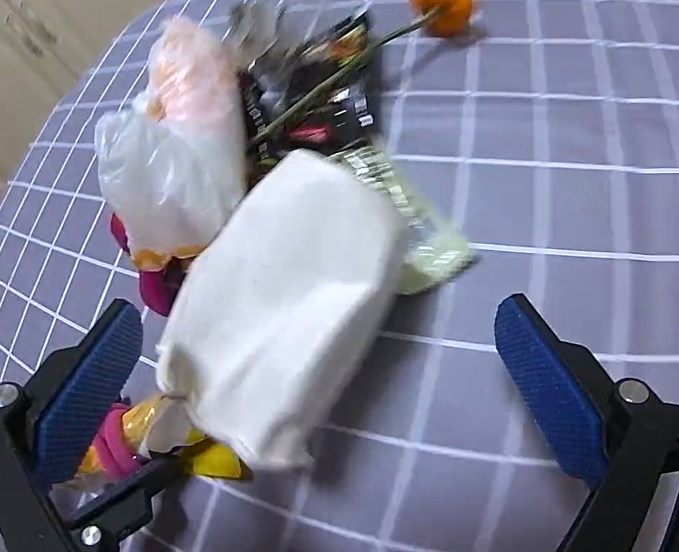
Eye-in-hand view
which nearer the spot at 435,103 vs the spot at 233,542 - The spot at 233,542
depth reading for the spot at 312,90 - 19 centimeters
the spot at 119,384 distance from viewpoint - 10 centimeters
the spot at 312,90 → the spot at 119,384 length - 15 centimeters
